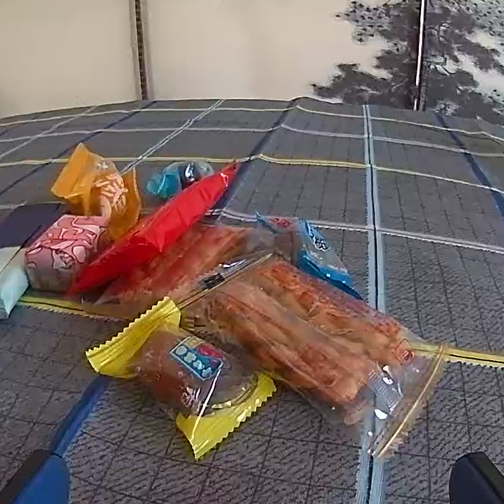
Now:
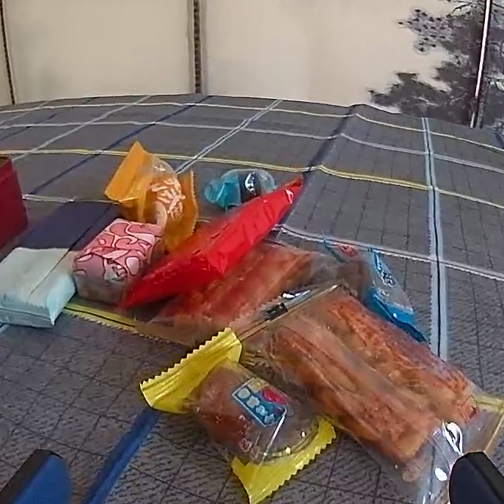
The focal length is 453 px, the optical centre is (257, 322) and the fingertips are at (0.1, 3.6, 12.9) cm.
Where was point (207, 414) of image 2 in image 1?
[148, 373]
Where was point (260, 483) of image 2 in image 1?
[202, 435]
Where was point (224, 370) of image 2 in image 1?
[162, 332]
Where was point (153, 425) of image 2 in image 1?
[102, 393]
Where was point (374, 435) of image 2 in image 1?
[311, 382]
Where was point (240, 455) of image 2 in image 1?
[182, 411]
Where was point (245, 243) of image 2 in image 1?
[182, 224]
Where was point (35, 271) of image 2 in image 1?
out of view
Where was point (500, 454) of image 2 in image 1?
[443, 396]
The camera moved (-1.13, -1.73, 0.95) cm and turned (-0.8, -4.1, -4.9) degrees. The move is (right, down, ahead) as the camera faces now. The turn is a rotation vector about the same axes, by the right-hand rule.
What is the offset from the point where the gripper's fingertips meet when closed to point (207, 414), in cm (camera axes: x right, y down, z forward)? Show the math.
In image 1: (148, 373)
Lens distortion: small
Corrected for the turn = (148, 373) rotated by (0.8, 4.1, 4.9) degrees = (178, 358)
Parallax in y = 358 - 414 = -56 px
Pixels from centre = 358 - 322 = 36 px
Depth = (focal length × move down - pixels from centre × move ahead) / parallax = (453 × (-1.73) - 36 × 0.95) / (-56) = (-783.69 - 34.2) / (-56) = -817.89 / (-56) = 14.6 cm
Right of the camera = (x - centre x) × depth / focal length = (207 - 257) × 14.6 / 453 = -1.6 cm
Down from the camera = (y - centre y) × depth / focal length = (414 - 322) × 14.6 / 453 = 3.0 cm
Offset = (right, down, depth) - fingertips = (-1.6, 3.0, 14.6) - (0.1, 3.6, 12.9) = (-1.7, -0.6, 1.7) cm
Between the fingers? no
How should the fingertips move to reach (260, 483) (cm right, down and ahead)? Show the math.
In image 1: (202, 435)
Lens distortion: too large to triangulate
Depth by eye ≈ 13.7 cm
Right of the camera ≈ 0.1 cm
Down from the camera ≈ 5.1 cm
Offset = (right, down, depth) - fingertips = (0.1, 5.1, 13.7) - (0.1, 3.6, 12.9) = (0.0, 1.5, 0.8) cm
Between the fingers? maybe
